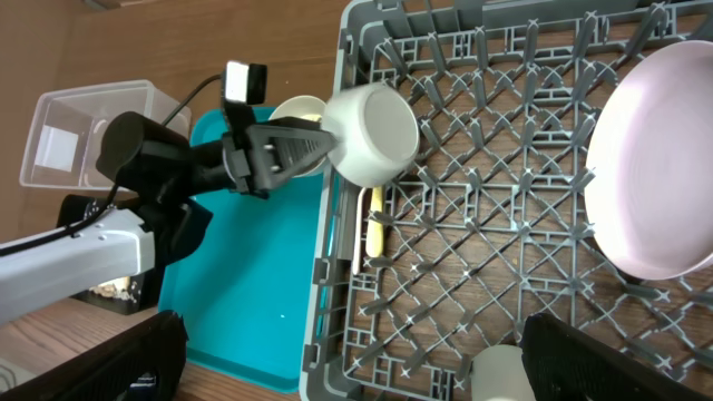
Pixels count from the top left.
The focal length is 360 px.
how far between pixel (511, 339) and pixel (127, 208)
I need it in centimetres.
They're about 43.6cm apart.

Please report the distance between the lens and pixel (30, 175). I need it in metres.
Close to 0.682m.

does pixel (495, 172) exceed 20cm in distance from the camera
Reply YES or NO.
YES

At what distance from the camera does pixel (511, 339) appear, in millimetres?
393mm from the camera.

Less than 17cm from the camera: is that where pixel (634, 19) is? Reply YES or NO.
NO

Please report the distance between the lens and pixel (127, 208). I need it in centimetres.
Somewhere near 37.9cm.

